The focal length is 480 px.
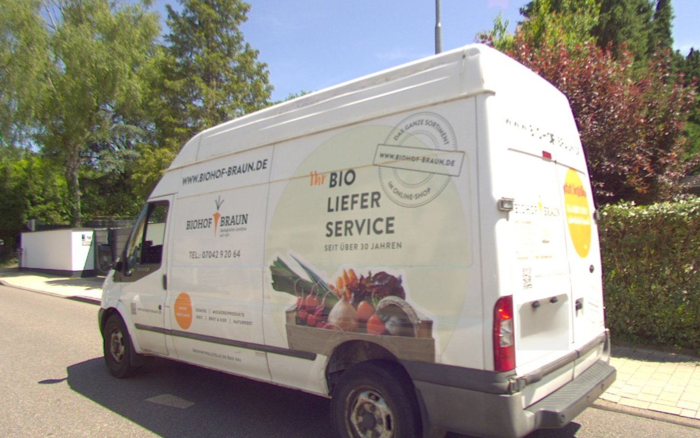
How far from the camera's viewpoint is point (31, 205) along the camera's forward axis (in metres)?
28.6

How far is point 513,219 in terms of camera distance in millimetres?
2392

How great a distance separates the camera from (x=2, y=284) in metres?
18.2

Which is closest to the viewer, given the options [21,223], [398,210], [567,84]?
[567,84]

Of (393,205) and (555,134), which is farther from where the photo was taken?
(393,205)

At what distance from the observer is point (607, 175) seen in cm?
209

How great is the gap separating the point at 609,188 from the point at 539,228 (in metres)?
0.37

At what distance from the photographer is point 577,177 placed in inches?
86.3

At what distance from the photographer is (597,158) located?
210cm

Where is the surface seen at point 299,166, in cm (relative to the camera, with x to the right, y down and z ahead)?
(-36, -37, 355)

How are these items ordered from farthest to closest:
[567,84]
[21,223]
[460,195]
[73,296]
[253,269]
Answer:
[21,223]
[73,296]
[253,269]
[460,195]
[567,84]

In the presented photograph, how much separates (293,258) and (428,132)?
1.31 metres

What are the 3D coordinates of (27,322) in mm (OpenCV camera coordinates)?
(-5975, 1885, 9386)

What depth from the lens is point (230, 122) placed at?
14.2 ft

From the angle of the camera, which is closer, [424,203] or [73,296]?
[424,203]

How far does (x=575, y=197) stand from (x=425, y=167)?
89cm

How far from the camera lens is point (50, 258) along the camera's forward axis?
21.2 m

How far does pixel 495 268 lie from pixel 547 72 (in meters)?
0.99

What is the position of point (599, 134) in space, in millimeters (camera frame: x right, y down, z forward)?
(1145, -375, 2152)

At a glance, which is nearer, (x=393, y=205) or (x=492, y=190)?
(x=492, y=190)

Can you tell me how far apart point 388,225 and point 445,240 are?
42 centimetres

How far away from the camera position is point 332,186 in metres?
3.30

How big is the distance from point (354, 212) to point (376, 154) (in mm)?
385
